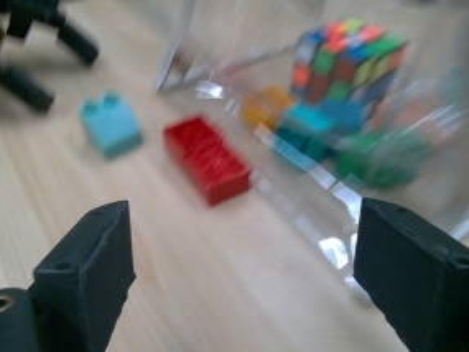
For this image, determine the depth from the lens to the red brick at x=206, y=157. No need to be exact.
The image puts the red brick at x=206, y=157 at a depth of 0.23m.

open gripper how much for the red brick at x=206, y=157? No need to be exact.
The real-world width of the red brick at x=206, y=157 is close to 0.03m.

